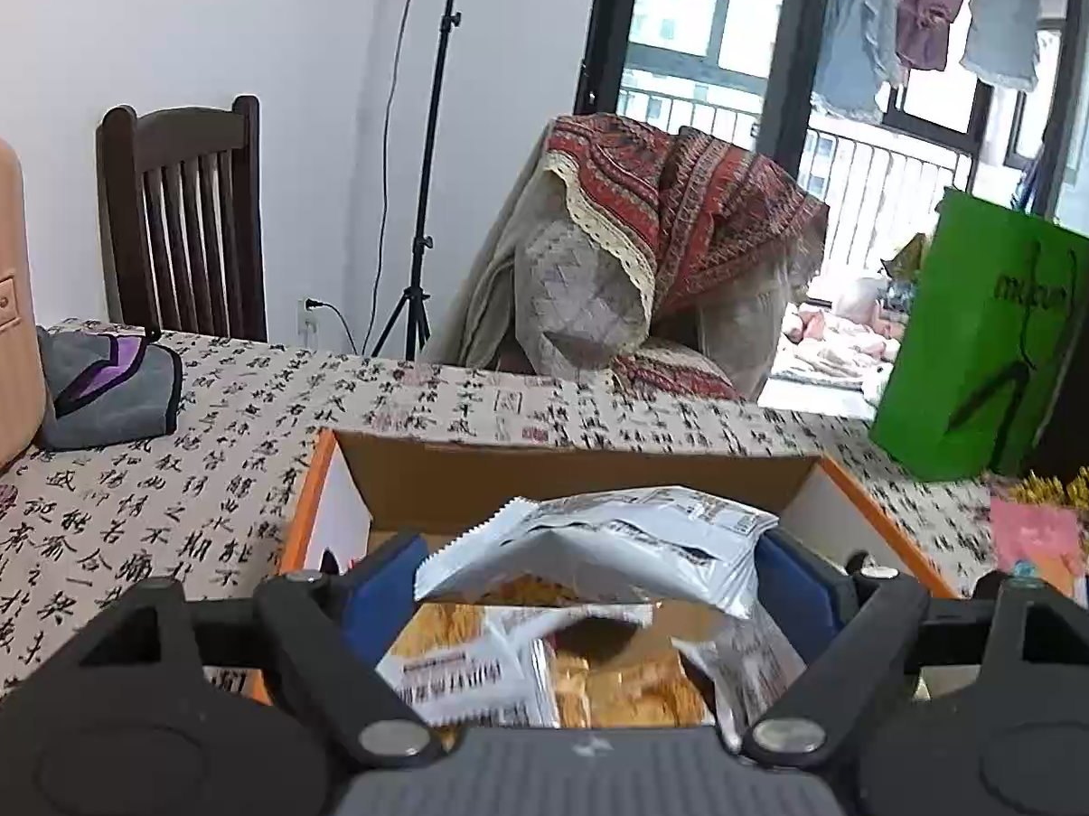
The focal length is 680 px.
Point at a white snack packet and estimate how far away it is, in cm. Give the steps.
Pixel: (647, 541)
Endpoints: (593, 600), (599, 492)
Apparent size = sqrt((599 - 593)^2 + (600 - 492)^2) = 108 px
True size ≈ 2.4 cm
Depth = focal length * true size / apparent size = 680 * 2.4 / 108 = 15.1 cm
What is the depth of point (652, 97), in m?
2.668
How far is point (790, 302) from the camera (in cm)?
128.3
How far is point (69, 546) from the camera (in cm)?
31.1
